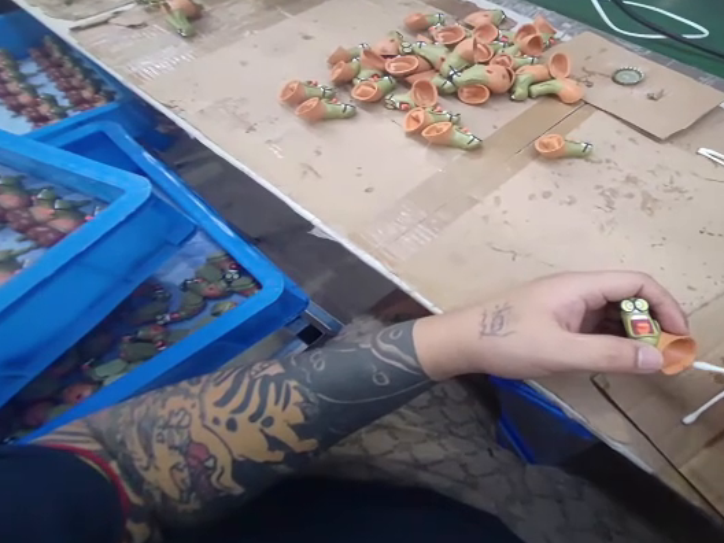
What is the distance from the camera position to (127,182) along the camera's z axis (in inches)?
17.48

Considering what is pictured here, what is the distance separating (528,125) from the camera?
36.0 cm

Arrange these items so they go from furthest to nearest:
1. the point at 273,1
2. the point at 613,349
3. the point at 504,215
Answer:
the point at 273,1 → the point at 504,215 → the point at 613,349

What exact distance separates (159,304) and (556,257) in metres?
0.512

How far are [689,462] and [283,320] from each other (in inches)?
17.44

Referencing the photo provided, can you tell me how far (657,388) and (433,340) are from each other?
0.510 feet

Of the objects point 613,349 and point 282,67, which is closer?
point 613,349

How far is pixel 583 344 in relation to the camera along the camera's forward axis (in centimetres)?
21.0

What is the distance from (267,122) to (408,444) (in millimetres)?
411

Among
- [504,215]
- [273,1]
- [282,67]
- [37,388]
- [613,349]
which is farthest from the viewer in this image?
[37,388]

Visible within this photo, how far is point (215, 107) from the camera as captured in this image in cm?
44.3

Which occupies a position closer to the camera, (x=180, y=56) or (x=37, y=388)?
(x=180, y=56)

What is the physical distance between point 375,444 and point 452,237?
249mm

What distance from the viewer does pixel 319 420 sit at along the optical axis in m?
0.299

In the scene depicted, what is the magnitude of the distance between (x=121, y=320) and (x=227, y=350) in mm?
161

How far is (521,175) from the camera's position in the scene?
1.140 ft

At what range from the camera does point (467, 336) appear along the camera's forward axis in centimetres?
25.3

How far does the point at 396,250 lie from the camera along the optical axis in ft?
1.155

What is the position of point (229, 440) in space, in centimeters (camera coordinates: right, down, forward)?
(-6.6, 11.9, 30.1)

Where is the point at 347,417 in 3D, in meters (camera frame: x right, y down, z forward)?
(-0.003, 0.113, 0.304)

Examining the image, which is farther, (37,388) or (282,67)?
(37,388)

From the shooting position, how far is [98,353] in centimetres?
64.7

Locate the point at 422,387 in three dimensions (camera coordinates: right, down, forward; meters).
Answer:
(0.041, 0.092, 0.291)
